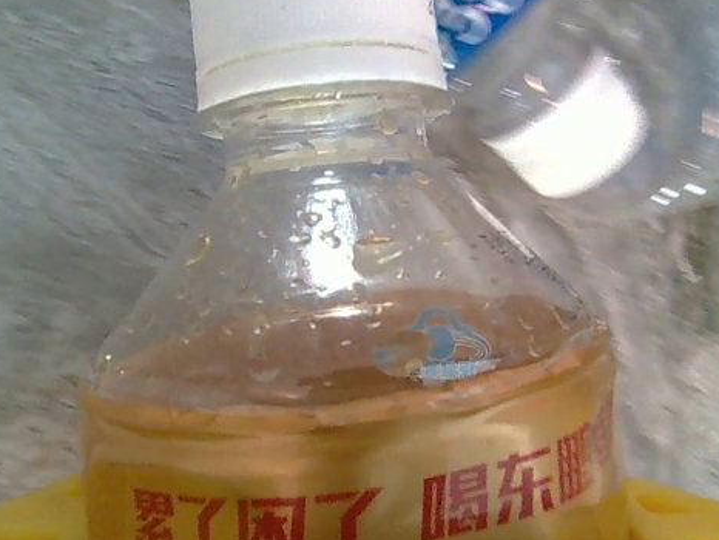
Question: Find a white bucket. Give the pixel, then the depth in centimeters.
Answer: not found

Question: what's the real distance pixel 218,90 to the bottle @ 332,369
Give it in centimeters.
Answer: 3.9

